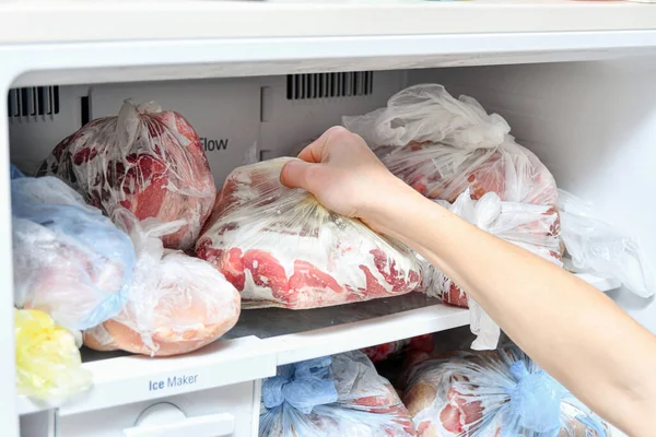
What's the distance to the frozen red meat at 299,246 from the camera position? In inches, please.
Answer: 50.0 in
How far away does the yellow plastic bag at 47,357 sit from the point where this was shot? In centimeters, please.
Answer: 110.7 cm
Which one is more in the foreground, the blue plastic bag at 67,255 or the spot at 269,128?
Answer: the blue plastic bag at 67,255
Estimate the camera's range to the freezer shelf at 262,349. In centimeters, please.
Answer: 121.7 cm
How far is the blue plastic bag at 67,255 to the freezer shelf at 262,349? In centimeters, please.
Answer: 20.7 cm
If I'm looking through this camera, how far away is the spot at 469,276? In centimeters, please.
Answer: 123.3 cm
